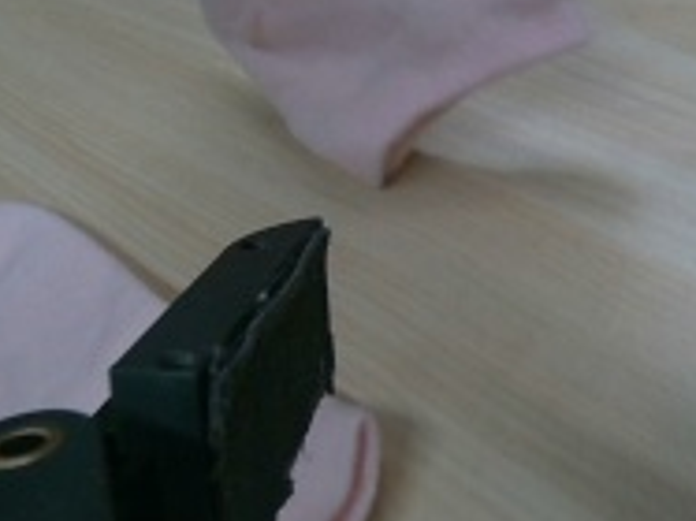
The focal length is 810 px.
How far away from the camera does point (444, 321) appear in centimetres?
16.0

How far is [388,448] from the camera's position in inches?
6.04

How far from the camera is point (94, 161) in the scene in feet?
0.76

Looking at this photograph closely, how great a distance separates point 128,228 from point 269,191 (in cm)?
3.9

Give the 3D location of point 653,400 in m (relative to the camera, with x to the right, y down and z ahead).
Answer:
(0.053, 0.024, 0.134)

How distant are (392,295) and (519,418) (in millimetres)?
39

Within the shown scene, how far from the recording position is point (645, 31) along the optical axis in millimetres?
171

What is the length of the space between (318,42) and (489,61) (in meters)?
0.04

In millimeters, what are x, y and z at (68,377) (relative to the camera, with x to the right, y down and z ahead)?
(-59, 25, 193)

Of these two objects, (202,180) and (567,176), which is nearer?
(567,176)

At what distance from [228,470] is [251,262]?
0.03 metres

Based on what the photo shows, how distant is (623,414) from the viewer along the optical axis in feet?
0.45

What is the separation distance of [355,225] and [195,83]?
0.08m

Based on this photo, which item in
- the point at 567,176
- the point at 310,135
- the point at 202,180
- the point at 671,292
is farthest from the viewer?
the point at 202,180

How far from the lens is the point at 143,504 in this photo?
0.07m

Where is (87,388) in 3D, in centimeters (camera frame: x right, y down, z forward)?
(-5.4, 2.7, 18.9)

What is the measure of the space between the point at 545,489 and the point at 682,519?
2.4 centimetres

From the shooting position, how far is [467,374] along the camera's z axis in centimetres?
15.3

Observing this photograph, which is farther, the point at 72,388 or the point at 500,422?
the point at 72,388

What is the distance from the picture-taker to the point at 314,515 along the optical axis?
150 millimetres

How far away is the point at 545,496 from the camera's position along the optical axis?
5.34 inches

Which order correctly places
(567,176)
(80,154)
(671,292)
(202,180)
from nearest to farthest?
1. (671,292)
2. (567,176)
3. (202,180)
4. (80,154)

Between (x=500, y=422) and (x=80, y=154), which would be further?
(x=80, y=154)
